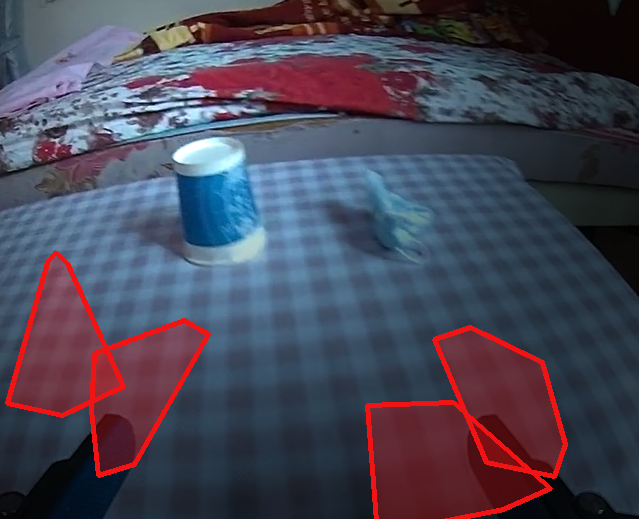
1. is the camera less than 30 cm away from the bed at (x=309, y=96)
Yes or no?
no
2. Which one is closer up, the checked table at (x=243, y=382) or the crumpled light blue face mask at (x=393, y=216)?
checked table
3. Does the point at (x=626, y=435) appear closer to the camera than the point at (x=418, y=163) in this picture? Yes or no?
yes
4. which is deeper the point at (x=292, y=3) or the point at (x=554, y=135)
point at (x=292, y=3)
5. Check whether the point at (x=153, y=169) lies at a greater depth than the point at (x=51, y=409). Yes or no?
yes
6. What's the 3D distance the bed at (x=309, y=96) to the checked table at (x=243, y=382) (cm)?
39
